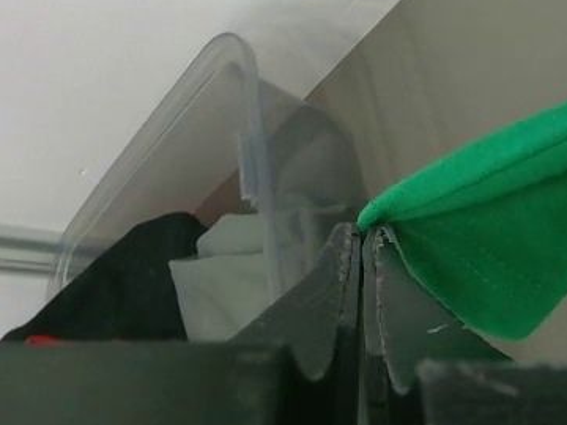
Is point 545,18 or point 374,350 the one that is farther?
point 545,18

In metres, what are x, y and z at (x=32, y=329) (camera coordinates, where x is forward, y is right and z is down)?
(0.425, -0.160, 0.075)

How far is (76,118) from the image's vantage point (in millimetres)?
407

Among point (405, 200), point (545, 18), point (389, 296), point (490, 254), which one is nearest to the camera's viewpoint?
point (389, 296)

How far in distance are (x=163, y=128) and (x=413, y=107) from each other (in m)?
0.159

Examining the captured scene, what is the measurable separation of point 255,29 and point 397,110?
0.097m

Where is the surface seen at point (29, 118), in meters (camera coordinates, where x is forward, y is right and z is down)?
(0.401, -0.158, -0.059)

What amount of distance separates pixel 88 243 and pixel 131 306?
11.2 cm

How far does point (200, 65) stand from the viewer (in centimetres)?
34.5

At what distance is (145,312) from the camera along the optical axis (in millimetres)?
399

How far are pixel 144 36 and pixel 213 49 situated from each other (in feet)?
0.155

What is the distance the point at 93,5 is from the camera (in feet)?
1.073

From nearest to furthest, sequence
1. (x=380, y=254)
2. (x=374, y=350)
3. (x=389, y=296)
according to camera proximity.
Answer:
(x=374, y=350) → (x=389, y=296) → (x=380, y=254)

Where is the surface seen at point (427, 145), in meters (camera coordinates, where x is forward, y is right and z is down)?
(0.309, 0.074, -0.034)

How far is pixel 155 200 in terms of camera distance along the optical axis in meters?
0.450

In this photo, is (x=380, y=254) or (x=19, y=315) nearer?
(x=380, y=254)

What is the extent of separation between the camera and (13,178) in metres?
0.456

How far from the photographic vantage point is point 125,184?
0.447 metres

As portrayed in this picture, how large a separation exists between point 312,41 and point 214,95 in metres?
0.071

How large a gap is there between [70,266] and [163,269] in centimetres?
14.6

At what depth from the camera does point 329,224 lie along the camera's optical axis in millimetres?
301

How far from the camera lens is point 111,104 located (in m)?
0.399

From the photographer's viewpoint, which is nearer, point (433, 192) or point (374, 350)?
point (374, 350)
